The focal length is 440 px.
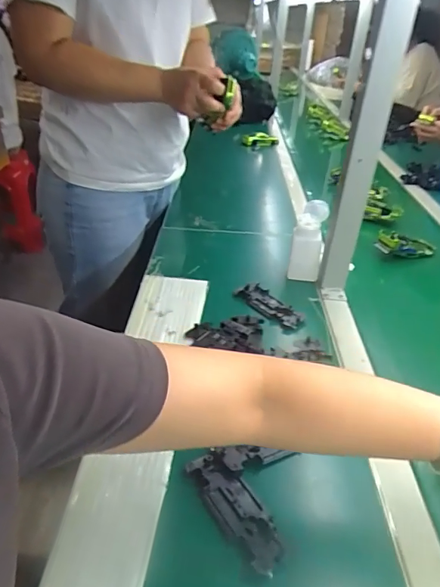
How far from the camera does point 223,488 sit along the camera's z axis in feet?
1.394

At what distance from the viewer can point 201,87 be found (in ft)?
2.454

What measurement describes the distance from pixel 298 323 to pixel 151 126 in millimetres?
514

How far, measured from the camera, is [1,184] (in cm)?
212.4

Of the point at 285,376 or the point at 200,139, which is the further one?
the point at 200,139

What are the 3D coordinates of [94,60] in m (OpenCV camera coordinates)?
(-0.221, -0.409, 0.768)

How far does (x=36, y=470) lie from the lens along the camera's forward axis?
0.835 ft

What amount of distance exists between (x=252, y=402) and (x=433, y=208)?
1038 mm

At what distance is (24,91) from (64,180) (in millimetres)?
1827

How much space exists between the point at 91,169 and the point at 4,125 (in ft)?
4.798

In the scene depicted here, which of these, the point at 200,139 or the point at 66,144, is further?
the point at 200,139

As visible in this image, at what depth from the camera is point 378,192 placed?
1115mm

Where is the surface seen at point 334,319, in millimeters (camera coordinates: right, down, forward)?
(188, 43, 720)

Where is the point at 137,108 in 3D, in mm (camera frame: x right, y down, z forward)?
(-160, -358, 848)

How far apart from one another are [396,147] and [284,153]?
0.471 metres

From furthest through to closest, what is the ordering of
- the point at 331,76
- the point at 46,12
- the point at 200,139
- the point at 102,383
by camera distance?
the point at 331,76
the point at 200,139
the point at 46,12
the point at 102,383

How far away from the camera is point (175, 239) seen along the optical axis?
887 mm

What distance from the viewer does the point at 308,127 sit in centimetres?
193.0

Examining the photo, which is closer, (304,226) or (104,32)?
(304,226)

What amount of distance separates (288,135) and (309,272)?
1.483 m

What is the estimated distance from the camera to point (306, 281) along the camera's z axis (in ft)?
2.504

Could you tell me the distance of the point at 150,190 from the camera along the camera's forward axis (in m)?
0.950

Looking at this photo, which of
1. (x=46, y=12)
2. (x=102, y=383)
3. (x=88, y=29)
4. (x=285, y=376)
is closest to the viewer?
(x=102, y=383)
